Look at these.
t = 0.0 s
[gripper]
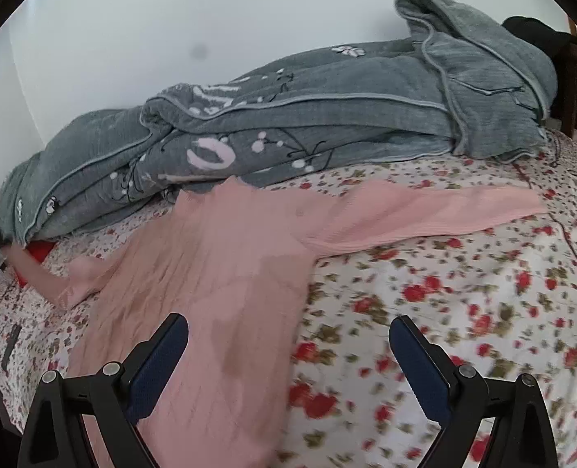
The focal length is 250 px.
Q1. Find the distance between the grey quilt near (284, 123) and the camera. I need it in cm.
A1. 40.6 centimetres, roughly.

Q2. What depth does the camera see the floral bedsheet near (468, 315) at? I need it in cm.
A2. 16.6 centimetres from the camera.

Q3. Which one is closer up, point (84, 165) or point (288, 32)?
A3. Should be point (84, 165).

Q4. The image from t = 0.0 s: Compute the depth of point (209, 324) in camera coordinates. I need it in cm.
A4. It's about 24.2 centimetres away.

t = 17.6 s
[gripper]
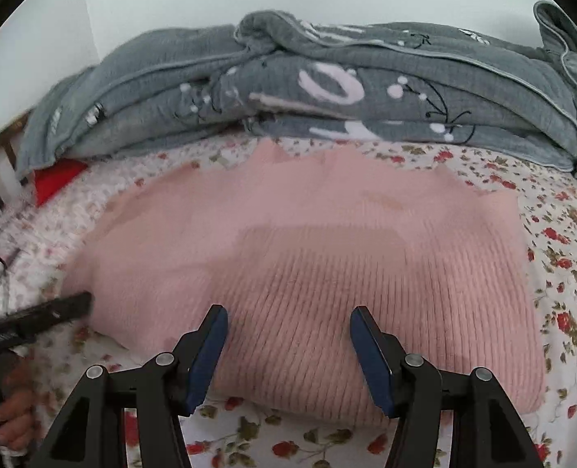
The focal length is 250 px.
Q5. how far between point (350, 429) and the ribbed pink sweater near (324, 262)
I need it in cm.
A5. roughly 9.3 centimetres

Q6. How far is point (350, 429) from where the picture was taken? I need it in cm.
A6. About 8.6 centimetres.

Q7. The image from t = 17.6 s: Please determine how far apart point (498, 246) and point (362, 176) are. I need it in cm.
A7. That's roughly 14.4 centimetres.

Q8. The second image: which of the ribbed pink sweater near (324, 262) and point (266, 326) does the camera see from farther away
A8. The ribbed pink sweater near (324, 262) is farther.

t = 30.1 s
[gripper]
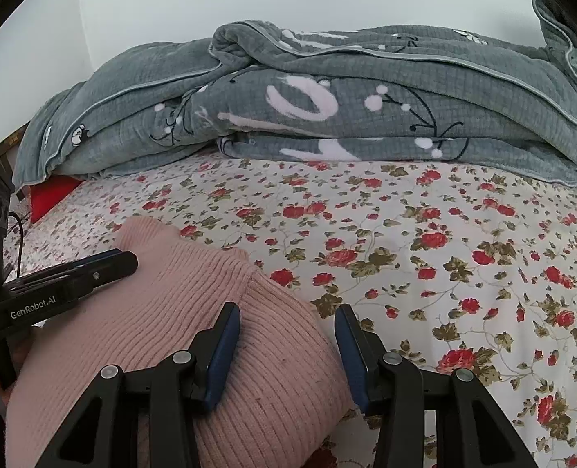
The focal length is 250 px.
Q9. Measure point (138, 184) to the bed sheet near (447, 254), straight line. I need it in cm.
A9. It's about 48.1 centimetres.

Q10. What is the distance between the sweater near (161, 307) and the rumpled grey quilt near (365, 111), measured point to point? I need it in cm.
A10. Looks like 29.3 centimetres.

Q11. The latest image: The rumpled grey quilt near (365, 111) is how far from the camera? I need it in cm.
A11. It's roughly 27.3 centimetres from the lens.

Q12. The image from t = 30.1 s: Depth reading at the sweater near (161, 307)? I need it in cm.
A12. The sweater near (161, 307) sits about 12.8 centimetres away.

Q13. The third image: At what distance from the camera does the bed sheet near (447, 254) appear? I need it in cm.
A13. 16.3 centimetres.

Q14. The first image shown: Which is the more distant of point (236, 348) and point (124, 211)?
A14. Point (124, 211).

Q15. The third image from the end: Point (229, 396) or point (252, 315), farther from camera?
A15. Point (252, 315) is the more distant one.

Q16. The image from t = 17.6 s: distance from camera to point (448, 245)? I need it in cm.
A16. 12.9 centimetres from the camera.

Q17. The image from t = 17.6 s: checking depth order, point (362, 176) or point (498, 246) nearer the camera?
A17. Point (498, 246), by the look of it.

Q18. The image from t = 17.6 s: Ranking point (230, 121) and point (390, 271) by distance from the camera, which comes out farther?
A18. Point (230, 121), it's more distant.

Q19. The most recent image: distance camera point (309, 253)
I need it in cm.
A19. Estimated at 19.6 centimetres.

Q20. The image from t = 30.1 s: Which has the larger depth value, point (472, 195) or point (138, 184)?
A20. That's point (138, 184).

